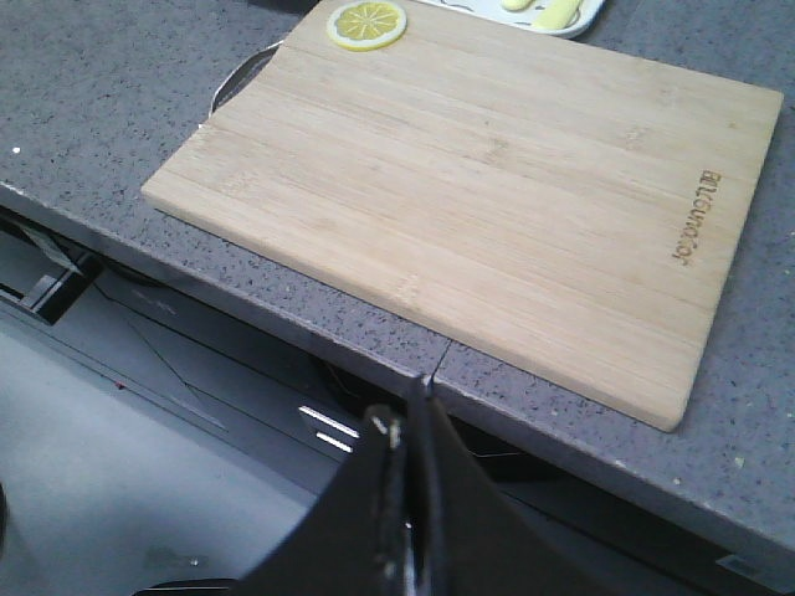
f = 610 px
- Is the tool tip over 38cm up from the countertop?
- no
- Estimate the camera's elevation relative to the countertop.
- The camera is at 29.3cm.
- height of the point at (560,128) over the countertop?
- It's 1.6cm up.
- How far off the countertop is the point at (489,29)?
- Its height is 1.6cm.
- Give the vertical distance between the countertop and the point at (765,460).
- It's 0.0cm up.
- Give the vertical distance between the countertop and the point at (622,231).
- It's 1.6cm up.
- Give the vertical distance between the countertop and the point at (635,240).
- Its height is 1.6cm.
